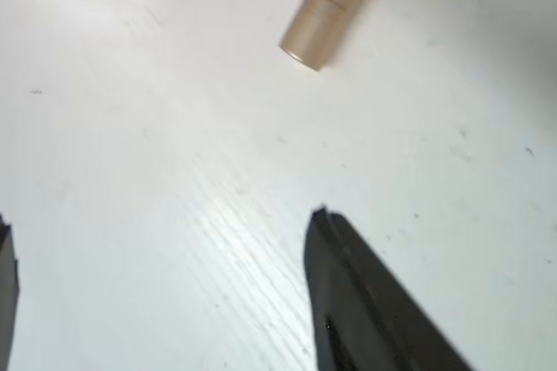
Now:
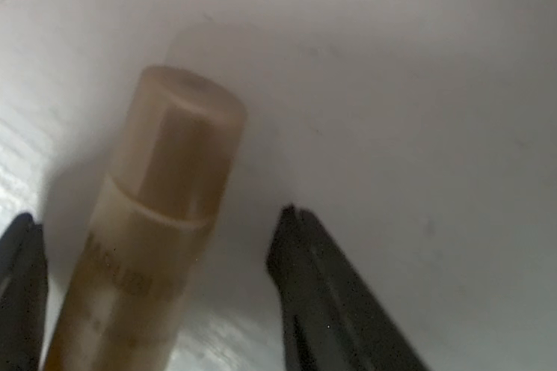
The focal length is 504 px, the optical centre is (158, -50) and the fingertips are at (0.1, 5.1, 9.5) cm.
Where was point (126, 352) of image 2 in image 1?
[337, 9]
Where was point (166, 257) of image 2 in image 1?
out of view
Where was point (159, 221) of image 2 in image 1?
out of view
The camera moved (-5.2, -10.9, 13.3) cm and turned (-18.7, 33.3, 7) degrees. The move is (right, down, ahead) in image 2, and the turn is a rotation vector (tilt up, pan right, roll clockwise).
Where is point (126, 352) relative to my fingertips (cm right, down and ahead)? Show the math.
Same point in image 1: (337, 9)
Lens distortion: small
Corrected for the turn = (337, 9) rotated by (18.7, -33.3, -7) degrees = (28, -165)
Parallax in y = -165 - 352 = -517 px
Pixels from centre = -165 - (-50) = -115 px
Depth = (focal length × move down - pixels from centre × move ahead) / parallax = (504 × (-10.9) - (-115) × 13.3) / (-517) = (-5493.6 - (-1529.5)) / (-517) = -3964.1 / (-517) = 7.7 cm
Right of the camera ≈ -0.5 cm
Down from the camera ≈ 5.7 cm
From the fingertips = (right, down, depth) - fingertips = (-0.5, 5.7, 7.7) - (0.1, 5.1, 9.5) = (-0.6, 0.6, -1.8) cm
If I closed now, would that point be between the fingertips? yes
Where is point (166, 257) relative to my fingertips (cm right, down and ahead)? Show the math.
Same point in image 1: out of view, so can't triangulate
Depth by eye ≈ 7.9 cm
Right of the camera ≈ 0.1 cm
Down from the camera ≈ 4.5 cm
From the fingertips = (right, down, depth) - fingertips = (0.1, 4.5, 7.9) - (0.1, 5.1, 9.5) = (0.0, -0.6, -1.6) cm
If I closed now, would that point be between the fingertips? maybe
